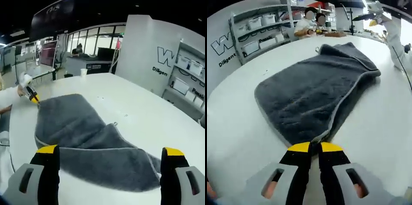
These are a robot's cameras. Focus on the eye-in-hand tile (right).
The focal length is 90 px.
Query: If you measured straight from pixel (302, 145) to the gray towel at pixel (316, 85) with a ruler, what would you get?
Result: Looks like 6.4 inches.
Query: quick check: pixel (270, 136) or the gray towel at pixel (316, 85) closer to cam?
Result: Going with pixel (270, 136).
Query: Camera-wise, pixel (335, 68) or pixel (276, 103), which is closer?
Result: Closer: pixel (276, 103)
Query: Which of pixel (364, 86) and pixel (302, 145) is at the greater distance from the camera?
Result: The farther one is pixel (364, 86).
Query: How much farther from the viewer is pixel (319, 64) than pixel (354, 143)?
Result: Roughly 7.6 inches.
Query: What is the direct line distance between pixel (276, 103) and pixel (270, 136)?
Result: I get 3.1 inches.
